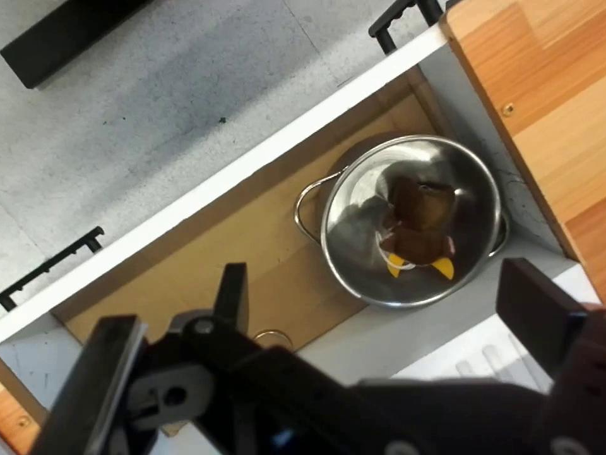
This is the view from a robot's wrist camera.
<question>Tell me the distance between the point at (601, 37) and the brown plush toy @ (421, 212). In centimetres, please. Return JSON.</question>
<answer>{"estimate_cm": 14.2}</answer>
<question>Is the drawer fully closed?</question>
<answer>No, it is open.</answer>
<question>Camera-to-point at (288, 393) range (centimetres)? Return JSON.</question>
<answer>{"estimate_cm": 8.4}</answer>
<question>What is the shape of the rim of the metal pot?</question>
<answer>The rim of the pot is round.</answer>
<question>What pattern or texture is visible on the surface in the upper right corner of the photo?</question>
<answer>Wood grain in joined strips</answer>
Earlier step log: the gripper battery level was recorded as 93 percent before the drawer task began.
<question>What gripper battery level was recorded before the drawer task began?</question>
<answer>The recorded gripper battery level was 93 percent.</answer>
<question>what depth is the brown plush toy @ (421, 212) at
In centimetres, please. Return JSON.</question>
<answer>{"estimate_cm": 32.8}</answer>
<question>the depth at the shiny metal pot @ (356, 233) (centimetres)? Return JSON.</question>
<answer>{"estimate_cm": 33.6}</answer>
